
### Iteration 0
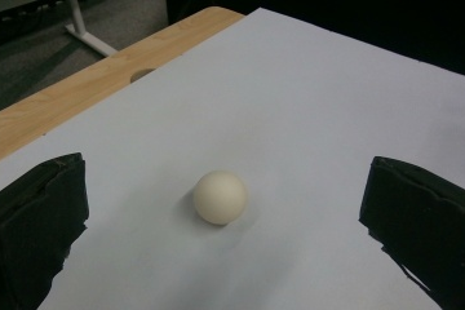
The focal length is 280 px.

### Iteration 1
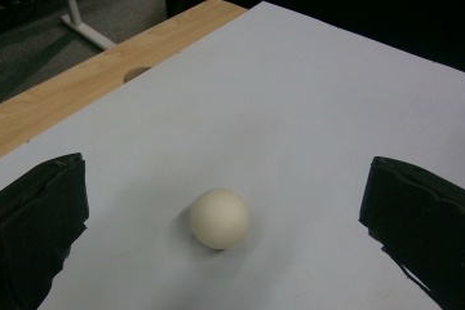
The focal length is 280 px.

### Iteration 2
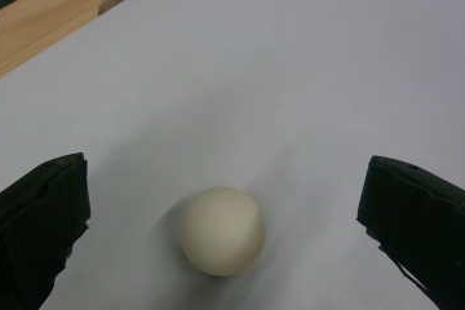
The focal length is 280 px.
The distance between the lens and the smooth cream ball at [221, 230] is 11.1 centimetres.
